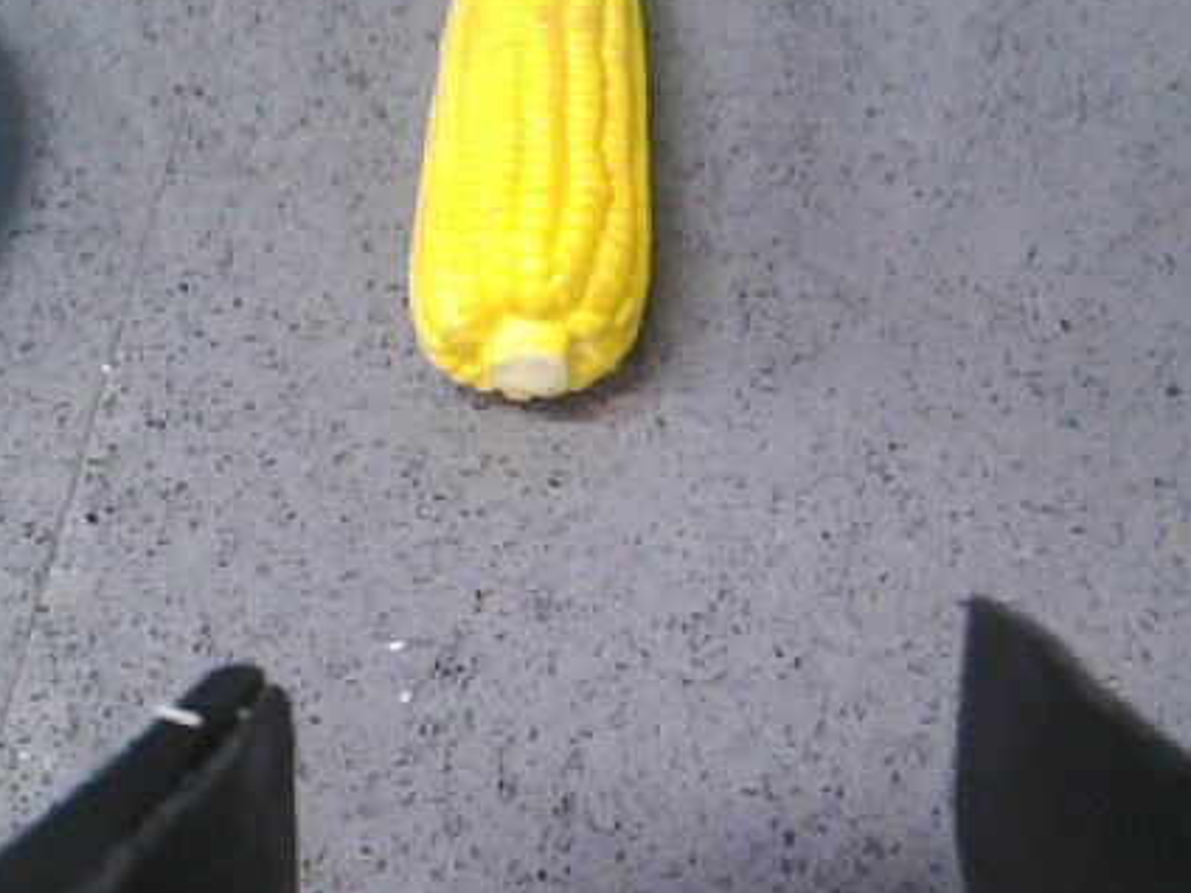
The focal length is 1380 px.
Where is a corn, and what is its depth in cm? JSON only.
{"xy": [532, 256], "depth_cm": 27.4}
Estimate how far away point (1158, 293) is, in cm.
32.1
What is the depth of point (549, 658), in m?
0.274
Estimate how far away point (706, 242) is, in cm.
33.0
